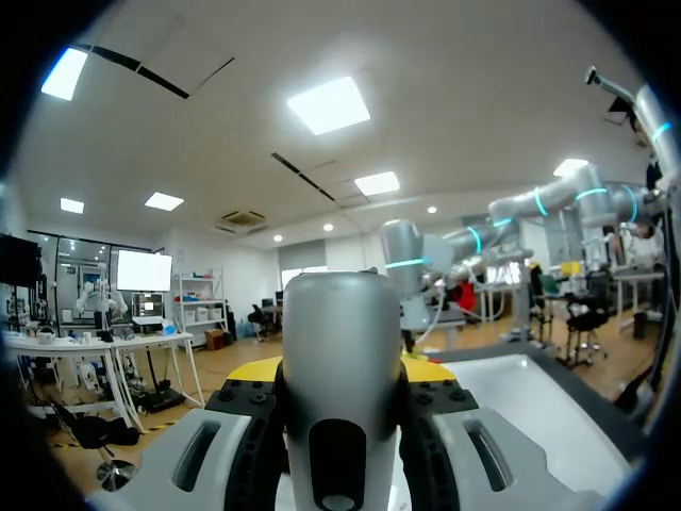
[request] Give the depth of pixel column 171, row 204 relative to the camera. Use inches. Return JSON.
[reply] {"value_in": 112.0}
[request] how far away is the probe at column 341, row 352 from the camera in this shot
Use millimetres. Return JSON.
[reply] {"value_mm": 73}
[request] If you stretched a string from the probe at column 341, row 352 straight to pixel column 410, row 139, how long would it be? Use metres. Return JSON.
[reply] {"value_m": 2.745}
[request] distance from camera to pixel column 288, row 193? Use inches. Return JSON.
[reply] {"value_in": 132.9}
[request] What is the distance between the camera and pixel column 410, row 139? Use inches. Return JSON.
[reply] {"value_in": 89.3}
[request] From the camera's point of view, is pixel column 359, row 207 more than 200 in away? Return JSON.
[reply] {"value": false}
